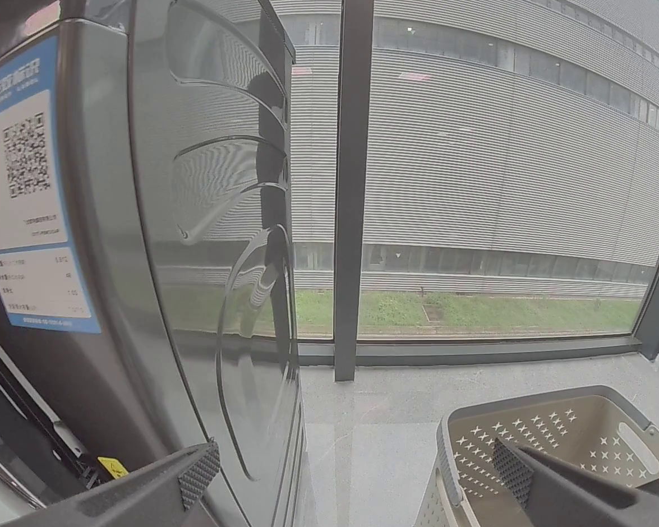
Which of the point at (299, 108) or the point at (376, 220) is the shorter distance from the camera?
the point at (299, 108)

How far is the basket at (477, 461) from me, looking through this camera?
39.7 centimeters

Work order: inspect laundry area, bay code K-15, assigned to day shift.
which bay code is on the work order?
The bay code is K-15.

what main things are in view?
appliance, basket, window, gripper jaws, building outside

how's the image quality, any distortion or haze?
slightly hazy, wide-angle distortion at the edges

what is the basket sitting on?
the light grey floor

